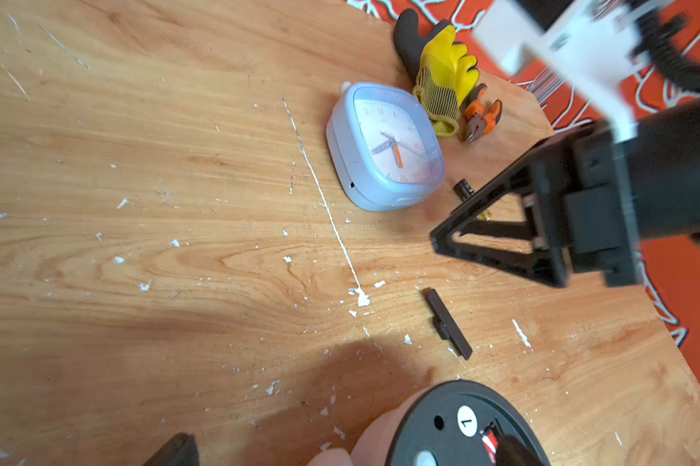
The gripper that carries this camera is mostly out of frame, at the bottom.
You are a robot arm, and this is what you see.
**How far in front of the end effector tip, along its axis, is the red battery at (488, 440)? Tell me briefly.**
About 4.6 centimetres.

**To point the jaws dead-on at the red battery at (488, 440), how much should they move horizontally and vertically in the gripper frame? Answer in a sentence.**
Go 6.9 centimetres right and 5.7 centimetres down.

